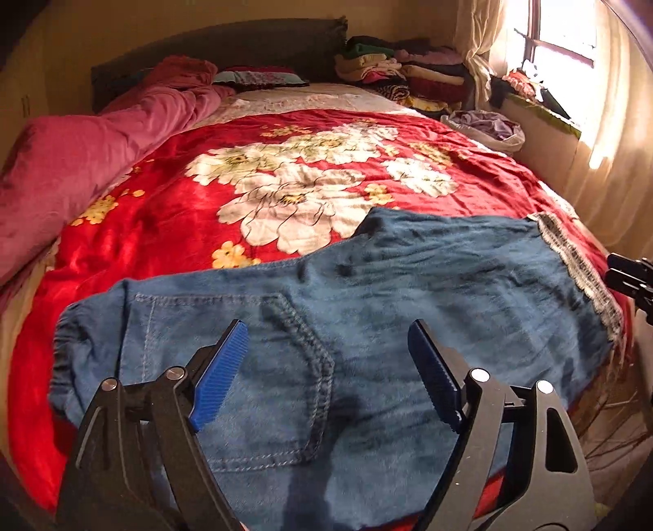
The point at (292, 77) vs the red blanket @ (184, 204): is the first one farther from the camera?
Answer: yes
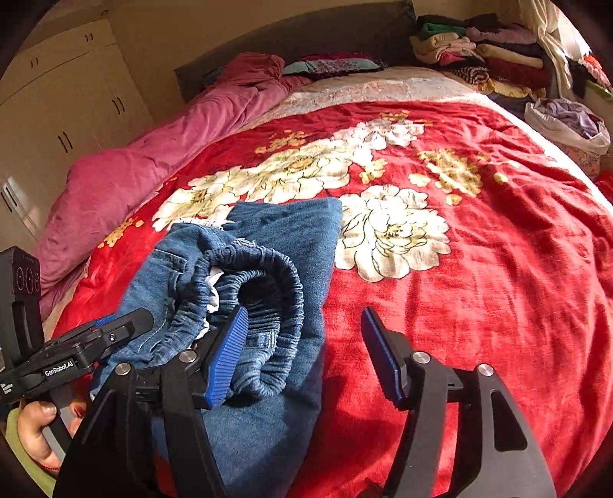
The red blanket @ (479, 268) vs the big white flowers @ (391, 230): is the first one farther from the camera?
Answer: no
